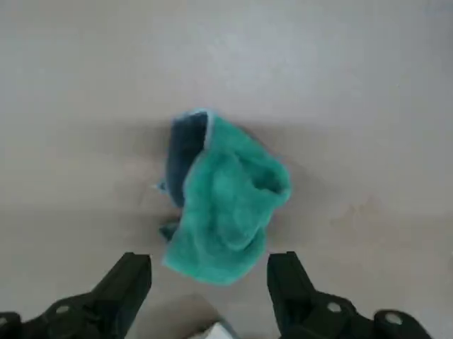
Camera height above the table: 8.9 inches
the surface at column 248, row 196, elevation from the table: 1.6 inches
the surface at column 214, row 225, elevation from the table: 1.5 inches
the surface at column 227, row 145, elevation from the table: 0.8 inches
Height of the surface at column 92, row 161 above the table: 0.0 inches
